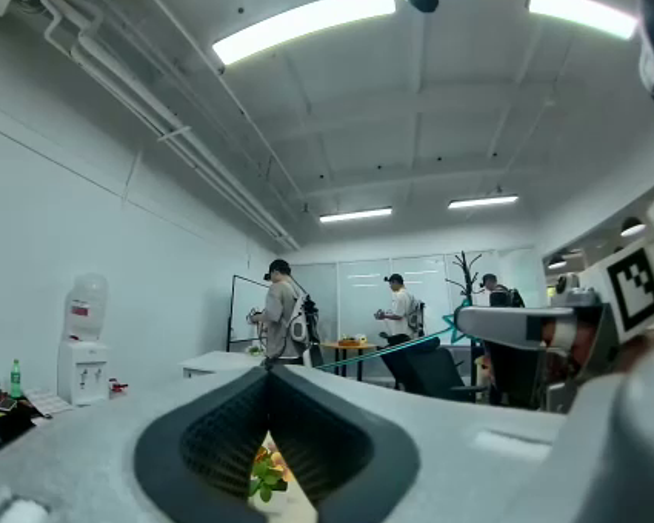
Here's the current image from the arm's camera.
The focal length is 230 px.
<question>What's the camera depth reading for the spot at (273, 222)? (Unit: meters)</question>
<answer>3.68</answer>
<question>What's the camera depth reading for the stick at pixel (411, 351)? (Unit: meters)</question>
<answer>1.80</answer>
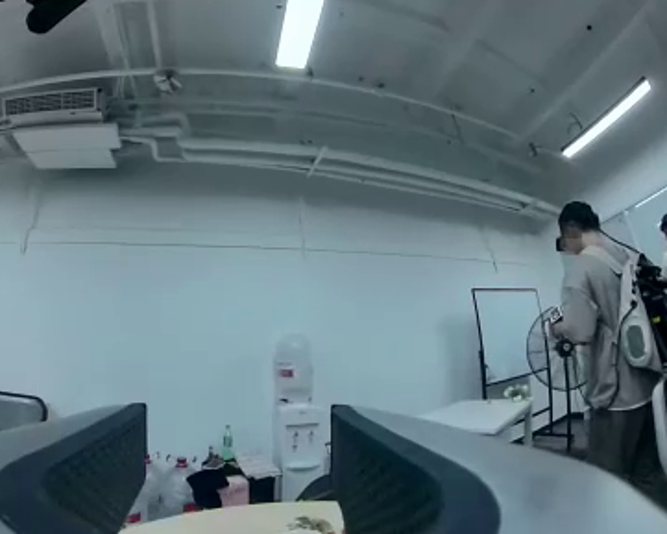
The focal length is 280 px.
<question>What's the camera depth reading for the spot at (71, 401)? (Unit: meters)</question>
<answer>1.32</answer>
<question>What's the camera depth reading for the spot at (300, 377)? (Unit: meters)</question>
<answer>1.90</answer>
